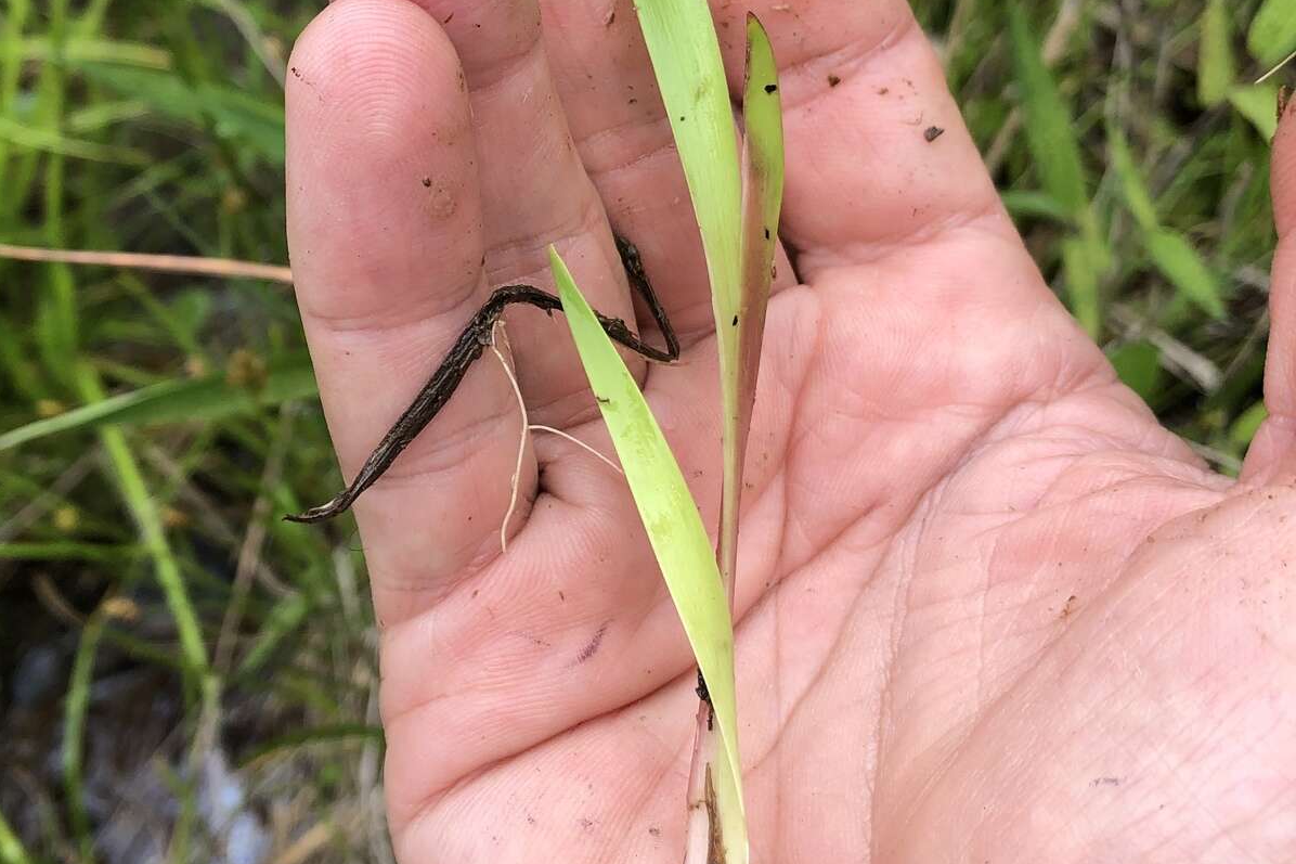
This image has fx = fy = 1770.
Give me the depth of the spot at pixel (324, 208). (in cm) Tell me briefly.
Close to 16.9 cm.

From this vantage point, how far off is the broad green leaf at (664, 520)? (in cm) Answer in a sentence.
I'd estimate 15.8 cm.

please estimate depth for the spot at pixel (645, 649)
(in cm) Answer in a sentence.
Its depth is about 18.5 cm.

